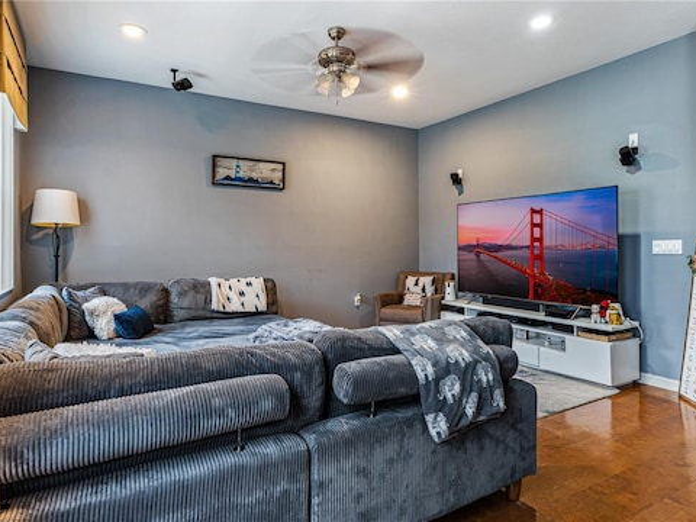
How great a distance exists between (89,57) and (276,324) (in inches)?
106

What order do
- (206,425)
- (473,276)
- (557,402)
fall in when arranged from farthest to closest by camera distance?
(473,276) > (557,402) > (206,425)

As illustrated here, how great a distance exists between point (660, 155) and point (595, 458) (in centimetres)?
247

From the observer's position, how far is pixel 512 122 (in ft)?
15.8

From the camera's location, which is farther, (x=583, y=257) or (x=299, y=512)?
(x=583, y=257)

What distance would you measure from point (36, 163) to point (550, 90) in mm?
4675

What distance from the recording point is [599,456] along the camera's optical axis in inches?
98.0

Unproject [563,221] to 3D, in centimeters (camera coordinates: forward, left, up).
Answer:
(407, -188, 35)

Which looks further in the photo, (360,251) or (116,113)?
(360,251)

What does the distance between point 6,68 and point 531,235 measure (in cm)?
412

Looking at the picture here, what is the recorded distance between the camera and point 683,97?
11.4 ft

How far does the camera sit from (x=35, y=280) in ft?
13.1

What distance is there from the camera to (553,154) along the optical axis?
4426 mm

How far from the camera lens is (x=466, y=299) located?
17.4 ft

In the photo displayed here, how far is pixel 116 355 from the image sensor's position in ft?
4.77

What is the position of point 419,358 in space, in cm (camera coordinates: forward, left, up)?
(167, -26, -35)

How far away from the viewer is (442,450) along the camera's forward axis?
1.70 metres

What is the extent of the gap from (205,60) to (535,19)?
2527mm

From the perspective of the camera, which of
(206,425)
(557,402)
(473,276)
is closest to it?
(206,425)

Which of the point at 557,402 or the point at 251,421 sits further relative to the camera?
the point at 557,402

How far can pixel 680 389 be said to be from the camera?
3.43 metres

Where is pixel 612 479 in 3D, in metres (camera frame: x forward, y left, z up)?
(2.25, -1.27, -1.05)

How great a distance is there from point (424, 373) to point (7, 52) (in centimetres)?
288
